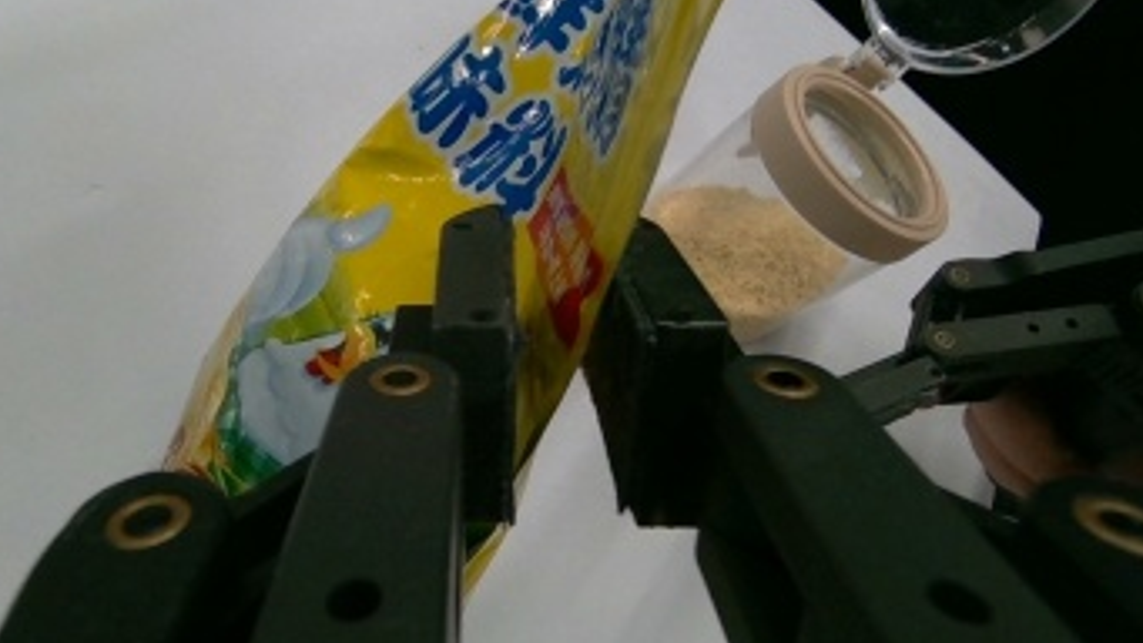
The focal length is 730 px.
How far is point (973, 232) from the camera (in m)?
0.469
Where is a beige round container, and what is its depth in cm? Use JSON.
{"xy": [806, 199], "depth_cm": 24.7}
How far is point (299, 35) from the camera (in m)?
0.296
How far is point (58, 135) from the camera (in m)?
0.227
